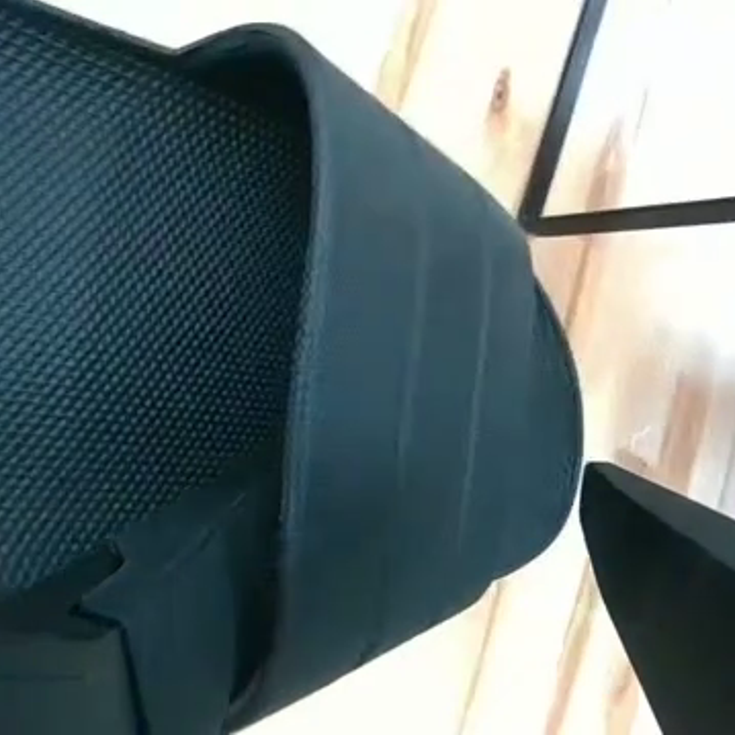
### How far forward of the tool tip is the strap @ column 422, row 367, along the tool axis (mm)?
~12 mm

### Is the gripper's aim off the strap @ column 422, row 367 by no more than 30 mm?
Yes

